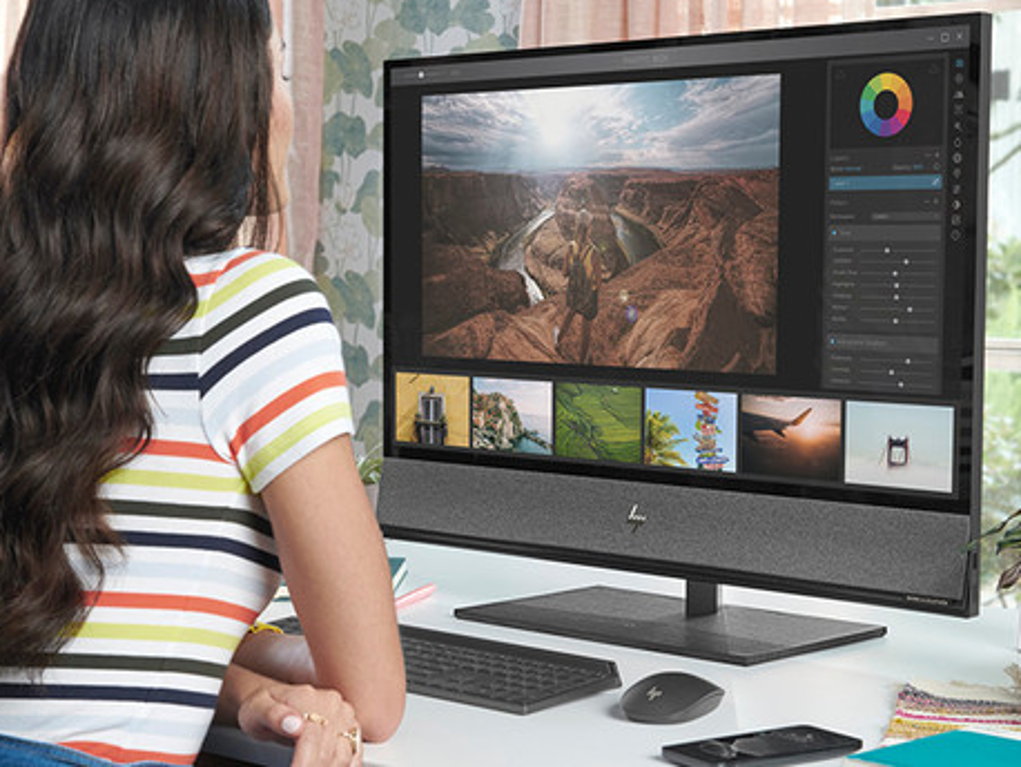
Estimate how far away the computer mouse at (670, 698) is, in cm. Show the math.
Endpoints: (620, 698), (722, 698)
Real size ~ 8.1 cm
Apparent size = 722 - 620 = 102 px
Focal length ~ 1450 px
Distance = focal length * real size / apparent size = 1450 * 8.1 / 102 = 115.1 cm
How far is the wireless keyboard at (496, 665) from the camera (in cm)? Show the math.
Endpoints: (401, 648), (621, 685)
Real size ~ 19.0 cm
Apparent size = sqrt((621 - 401)**2 + (685 - 648)**2) = 223 px
Distance = focal length * real size / apparent size = 1450 * 19.0 / 223 = 123.5 cm
